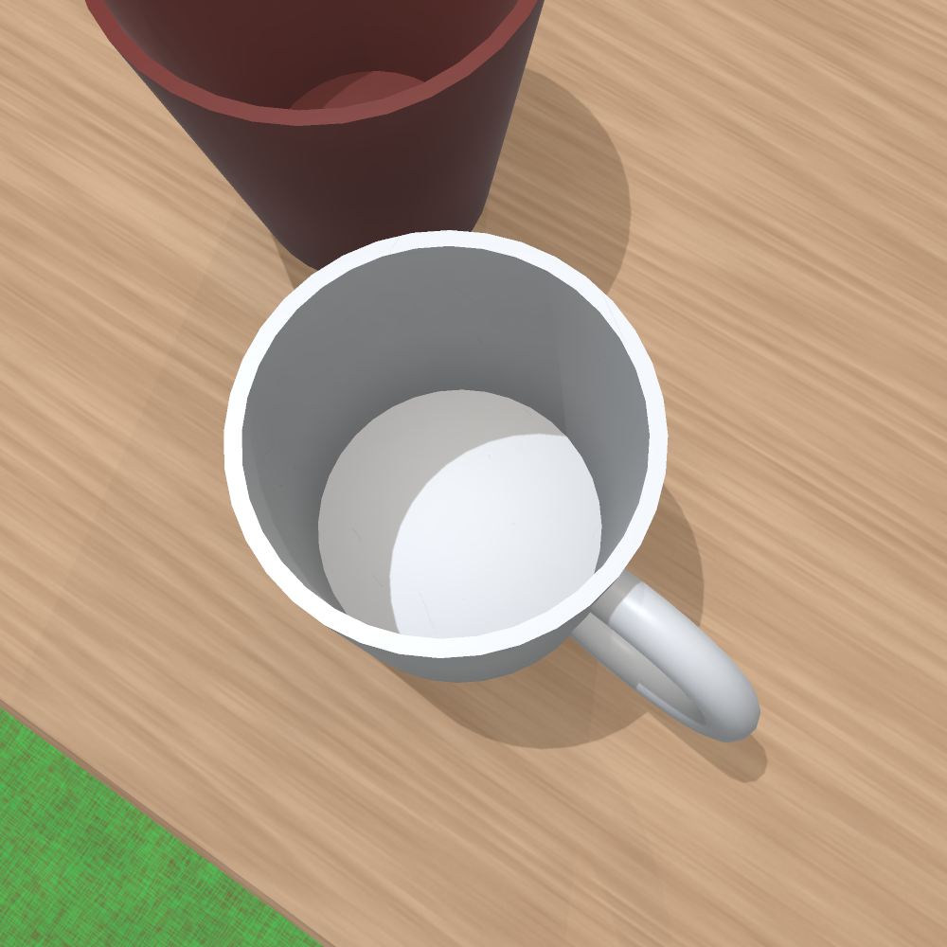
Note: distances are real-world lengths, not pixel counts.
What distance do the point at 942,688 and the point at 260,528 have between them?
164mm

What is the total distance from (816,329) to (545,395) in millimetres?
76

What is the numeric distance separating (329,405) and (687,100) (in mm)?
134

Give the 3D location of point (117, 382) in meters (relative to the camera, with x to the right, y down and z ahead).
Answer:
(-0.089, -0.023, 0.261)

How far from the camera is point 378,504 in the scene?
0.812ft

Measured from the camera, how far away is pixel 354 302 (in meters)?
0.19

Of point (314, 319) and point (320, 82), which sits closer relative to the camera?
point (314, 319)

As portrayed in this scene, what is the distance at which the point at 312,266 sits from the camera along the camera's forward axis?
0.871ft

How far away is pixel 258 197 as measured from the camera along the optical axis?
22.0cm

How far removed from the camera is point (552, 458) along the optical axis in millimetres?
249

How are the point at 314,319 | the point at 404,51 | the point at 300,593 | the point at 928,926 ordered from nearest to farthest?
1. the point at 300,593
2. the point at 314,319
3. the point at 928,926
4. the point at 404,51

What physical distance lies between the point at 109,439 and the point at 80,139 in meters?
0.09

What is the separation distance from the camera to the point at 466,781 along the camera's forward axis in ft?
0.77

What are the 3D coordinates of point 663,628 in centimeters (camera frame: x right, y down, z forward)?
(3.1, 2.6, 17.2)

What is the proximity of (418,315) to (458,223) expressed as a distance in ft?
0.17

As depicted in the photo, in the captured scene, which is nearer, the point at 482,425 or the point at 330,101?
the point at 482,425

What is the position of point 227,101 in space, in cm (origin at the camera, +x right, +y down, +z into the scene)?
(-4.2, -6.3, 17.6)

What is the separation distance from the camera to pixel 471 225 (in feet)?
0.86

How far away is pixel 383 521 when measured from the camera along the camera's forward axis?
24.7 cm

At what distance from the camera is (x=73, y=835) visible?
1078mm

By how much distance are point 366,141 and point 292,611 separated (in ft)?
0.37

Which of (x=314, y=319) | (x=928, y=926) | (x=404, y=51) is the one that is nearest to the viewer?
(x=314, y=319)

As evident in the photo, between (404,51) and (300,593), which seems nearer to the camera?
(300,593)
